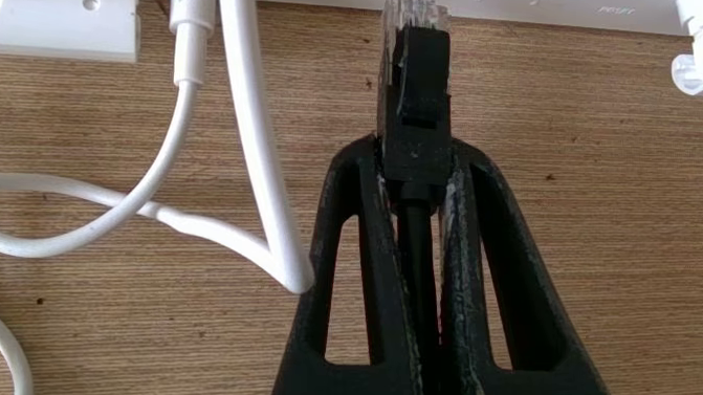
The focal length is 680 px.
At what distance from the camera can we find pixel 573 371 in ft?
0.269

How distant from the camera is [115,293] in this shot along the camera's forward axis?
13.9cm

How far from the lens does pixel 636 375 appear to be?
0.158m

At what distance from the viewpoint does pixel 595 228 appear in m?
0.167

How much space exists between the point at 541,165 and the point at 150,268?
0.096m

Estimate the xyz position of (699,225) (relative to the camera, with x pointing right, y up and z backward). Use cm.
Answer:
(9.0, -0.7, -17.4)

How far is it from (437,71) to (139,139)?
0.068 metres

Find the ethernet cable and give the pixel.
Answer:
(415,78)

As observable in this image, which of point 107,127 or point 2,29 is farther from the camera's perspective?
point 107,127

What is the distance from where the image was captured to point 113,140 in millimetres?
146

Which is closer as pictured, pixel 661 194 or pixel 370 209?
pixel 370 209

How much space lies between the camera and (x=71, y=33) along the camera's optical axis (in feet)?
0.398

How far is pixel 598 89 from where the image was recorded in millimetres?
177

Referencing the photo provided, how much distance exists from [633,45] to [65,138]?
0.146 m

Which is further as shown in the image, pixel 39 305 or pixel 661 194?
pixel 661 194

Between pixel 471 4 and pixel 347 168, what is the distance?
0.070m

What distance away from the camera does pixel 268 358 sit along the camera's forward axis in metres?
0.143

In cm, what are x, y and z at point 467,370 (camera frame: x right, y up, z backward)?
(1.4, -2.1, -8.3)
